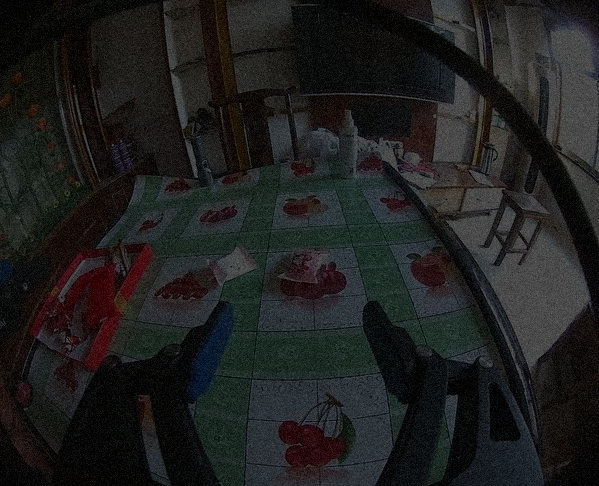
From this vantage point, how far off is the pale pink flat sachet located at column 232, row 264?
I'd estimate 322 millimeters.
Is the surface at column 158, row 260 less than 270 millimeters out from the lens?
no
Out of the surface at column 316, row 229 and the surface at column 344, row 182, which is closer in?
The surface at column 316, row 229 is in front.
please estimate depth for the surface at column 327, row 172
It's 592 millimeters away.
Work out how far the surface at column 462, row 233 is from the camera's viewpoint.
It's about 1450 millimeters away.
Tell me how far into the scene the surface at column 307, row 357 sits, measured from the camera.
It's roughly 223 millimeters from the lens.
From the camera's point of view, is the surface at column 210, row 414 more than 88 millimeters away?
yes
